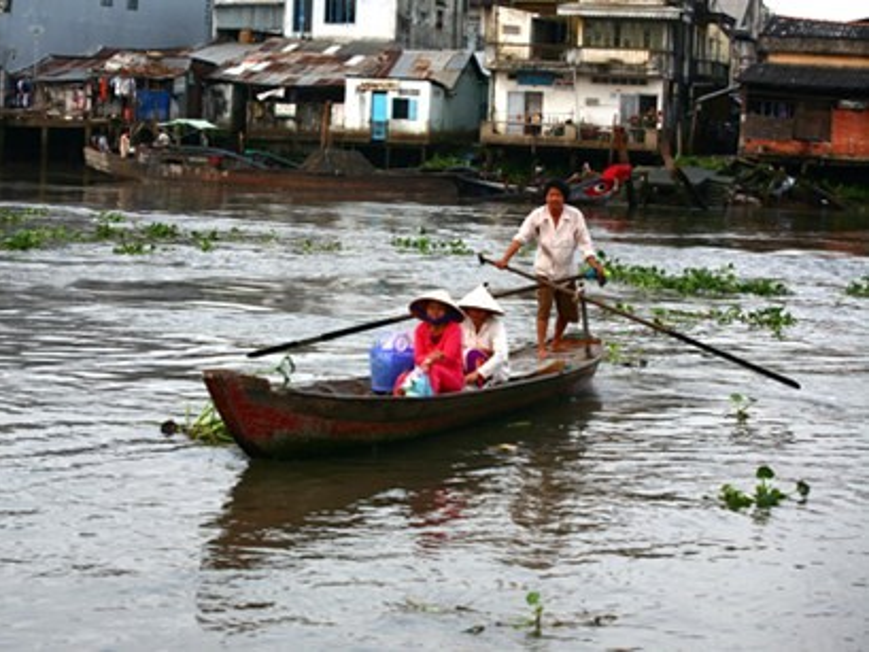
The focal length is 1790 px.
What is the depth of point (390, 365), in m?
11.77
